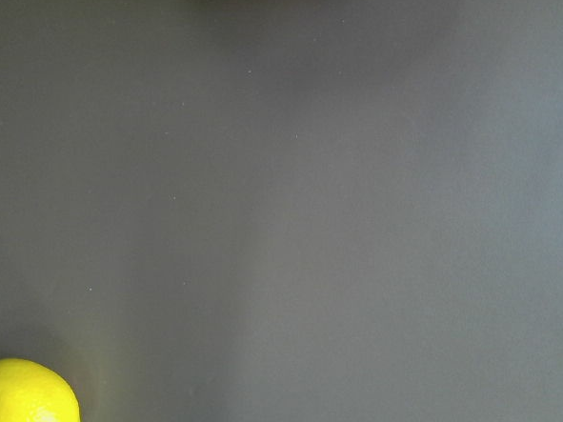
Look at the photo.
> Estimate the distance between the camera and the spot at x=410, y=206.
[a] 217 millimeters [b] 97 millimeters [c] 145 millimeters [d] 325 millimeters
[d]
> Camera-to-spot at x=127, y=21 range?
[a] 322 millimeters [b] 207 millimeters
[a]
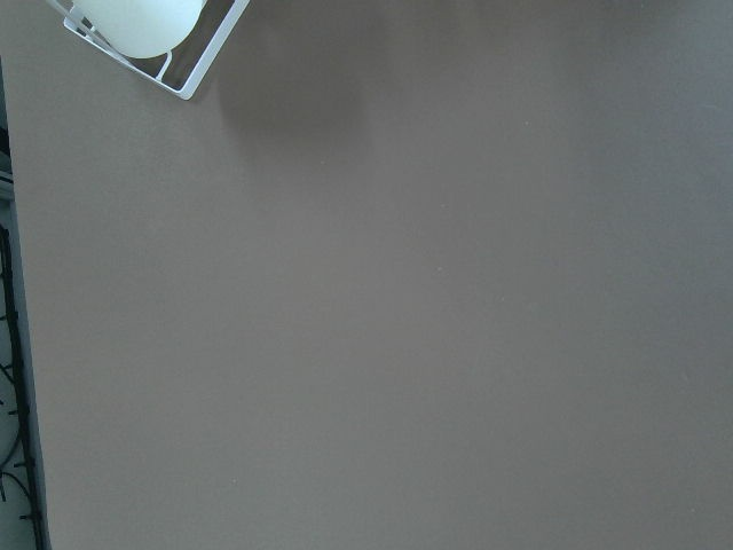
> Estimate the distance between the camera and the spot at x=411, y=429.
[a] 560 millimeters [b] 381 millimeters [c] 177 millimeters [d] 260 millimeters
[b]
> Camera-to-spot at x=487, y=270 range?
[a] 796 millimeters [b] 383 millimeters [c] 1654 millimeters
[b]
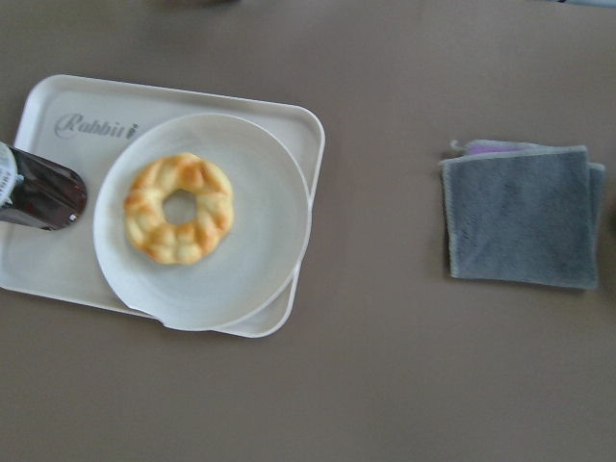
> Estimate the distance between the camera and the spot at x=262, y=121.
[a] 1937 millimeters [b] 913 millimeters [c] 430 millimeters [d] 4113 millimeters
[c]
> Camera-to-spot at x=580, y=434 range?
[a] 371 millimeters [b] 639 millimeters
[a]
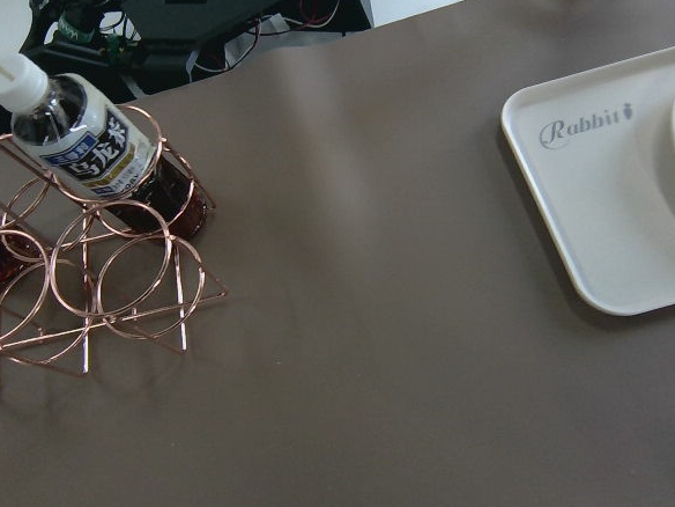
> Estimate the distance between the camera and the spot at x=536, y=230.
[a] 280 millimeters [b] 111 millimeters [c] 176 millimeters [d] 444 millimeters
[d]
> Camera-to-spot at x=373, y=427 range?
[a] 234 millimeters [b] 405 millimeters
[b]
